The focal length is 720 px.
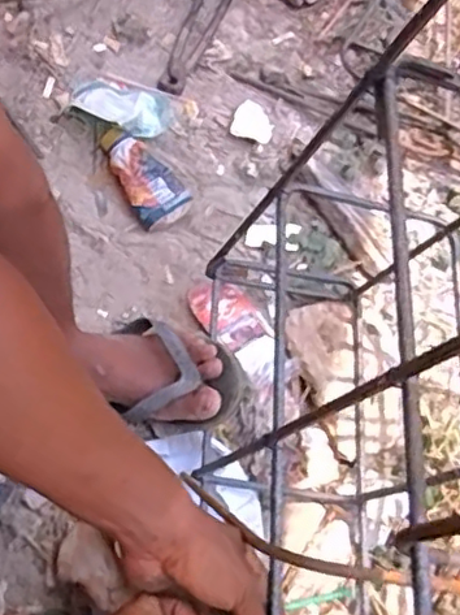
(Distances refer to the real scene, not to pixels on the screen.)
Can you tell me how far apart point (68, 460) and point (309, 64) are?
2.472 ft

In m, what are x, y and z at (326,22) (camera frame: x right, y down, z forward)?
(0.132, -0.395, 1.008)

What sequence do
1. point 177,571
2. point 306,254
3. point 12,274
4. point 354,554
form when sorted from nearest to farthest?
point 12,274, point 177,571, point 354,554, point 306,254

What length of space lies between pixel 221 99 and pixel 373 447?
48.1cm

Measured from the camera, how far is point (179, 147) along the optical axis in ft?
3.023

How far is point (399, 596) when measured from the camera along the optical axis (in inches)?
30.83

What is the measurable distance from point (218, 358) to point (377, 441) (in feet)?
0.691

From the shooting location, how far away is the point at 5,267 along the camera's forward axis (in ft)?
1.207

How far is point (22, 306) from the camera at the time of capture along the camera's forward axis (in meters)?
0.374

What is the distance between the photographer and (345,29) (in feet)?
3.286

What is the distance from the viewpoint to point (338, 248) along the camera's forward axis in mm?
916

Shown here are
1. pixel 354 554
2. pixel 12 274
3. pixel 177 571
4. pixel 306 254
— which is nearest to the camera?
pixel 12 274

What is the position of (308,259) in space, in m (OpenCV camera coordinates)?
(0.094, -0.060, 0.902)

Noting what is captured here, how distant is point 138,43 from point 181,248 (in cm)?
29.8

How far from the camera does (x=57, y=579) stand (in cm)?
69.9

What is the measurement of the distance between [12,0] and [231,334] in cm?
53.0

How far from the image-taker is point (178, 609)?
0.497m

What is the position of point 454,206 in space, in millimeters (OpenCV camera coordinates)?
(278, -128, 938)

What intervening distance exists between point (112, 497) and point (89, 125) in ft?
1.884

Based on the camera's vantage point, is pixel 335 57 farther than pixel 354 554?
Yes

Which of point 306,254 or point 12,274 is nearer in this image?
point 12,274

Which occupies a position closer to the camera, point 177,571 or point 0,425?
point 0,425

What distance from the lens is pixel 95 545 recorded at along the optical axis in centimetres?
73.4
